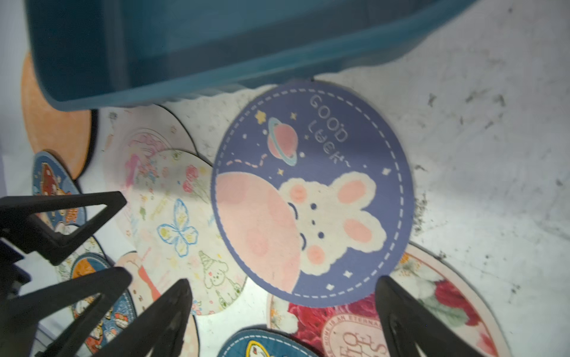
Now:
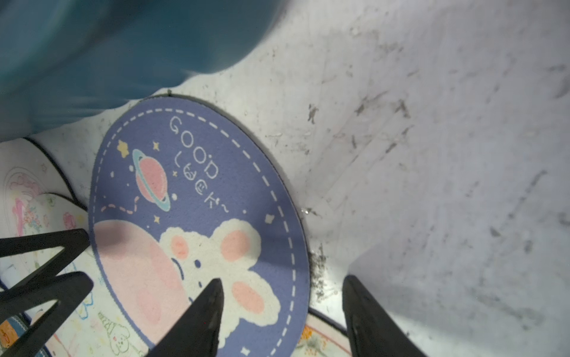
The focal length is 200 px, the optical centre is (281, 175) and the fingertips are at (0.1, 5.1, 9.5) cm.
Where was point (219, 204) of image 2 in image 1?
[342, 160]
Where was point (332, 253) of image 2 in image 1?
[432, 198]
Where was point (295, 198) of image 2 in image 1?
[409, 157]
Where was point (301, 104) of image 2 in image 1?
[424, 93]
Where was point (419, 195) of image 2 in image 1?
[507, 157]
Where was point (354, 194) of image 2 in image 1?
[457, 155]
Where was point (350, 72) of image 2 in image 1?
[464, 75]
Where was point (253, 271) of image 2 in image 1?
[365, 210]
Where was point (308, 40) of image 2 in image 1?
[435, 52]
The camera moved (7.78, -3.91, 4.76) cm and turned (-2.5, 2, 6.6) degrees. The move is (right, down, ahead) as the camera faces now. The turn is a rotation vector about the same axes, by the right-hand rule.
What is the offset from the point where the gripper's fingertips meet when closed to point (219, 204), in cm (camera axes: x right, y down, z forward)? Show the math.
Same point in image 1: (342, 160)
Lens distortion: small
With the camera's turn undone = (342, 160) rotated by (2.5, -2, -6.6) degrees = (332, 145)
Shift in x = 332 - 219 = 113 px
Pixels from centre = 332 - 281 = 51 px
Depth = (focal length * move right - pixels from centre * move ahead) / shift = (200 * 7.78 - 51 * 4.76) / 113 = (1556 - 242.76) / 113 = 1313.24 / 113 = 11.6 cm
Right of the camera = (x - centre x) * depth / focal length = (219 - 281) * 11.6 / 200 = -3.6 cm
Down from the camera = (y - centre y) * depth / focal length = (204 - 175) * 11.6 / 200 = 1.7 cm
From the fingertips = (right, down, depth) - fingertips = (-3.6, 1.7, 11.6) - (0.1, 5.1, 9.5) = (-3.7, -3.4, 2.1) cm
Is that point where the fingertips would close? no
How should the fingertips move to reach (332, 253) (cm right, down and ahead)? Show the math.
Same point in image 1: (432, 198)
Lens distortion: small
With the camera's turn undone = (432, 198) rotated by (2.5, -2, -6.6) degrees = (422, 172)
Shift in x = 422 - 332 = 90 px
Pixels from centre = 422 - 281 = 141 px
Depth = (focal length * move right - pixels from centre * move ahead) / shift = (200 * 7.78 - 141 * 4.76) / 90 = (1556 - 671.16) / 90 = 884.84 / 90 = 9.8 cm
Right of the camera ≈ 2.5 cm
Down from the camera ≈ 3.6 cm
From the fingertips = (right, down, depth) - fingertips = (2.5, 3.6, 9.8) - (0.1, 5.1, 9.5) = (2.4, -1.5, 0.3) cm
Is that point where the fingertips would close? maybe
